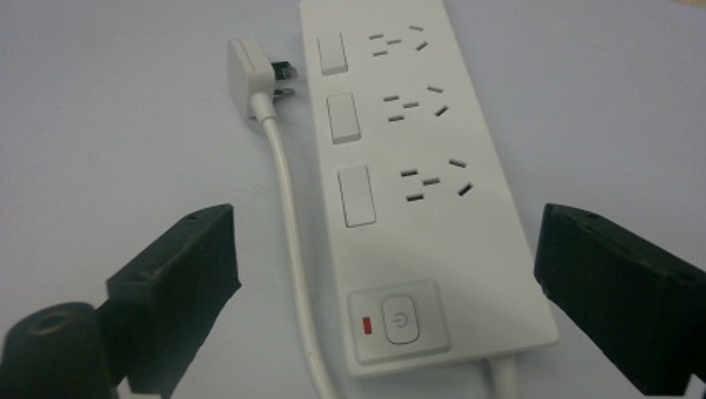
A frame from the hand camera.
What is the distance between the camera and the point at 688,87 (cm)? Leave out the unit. 19.9
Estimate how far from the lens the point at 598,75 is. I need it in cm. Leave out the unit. 20.8
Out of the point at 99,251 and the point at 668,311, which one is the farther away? point at 99,251
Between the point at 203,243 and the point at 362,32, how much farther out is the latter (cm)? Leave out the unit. 12.7
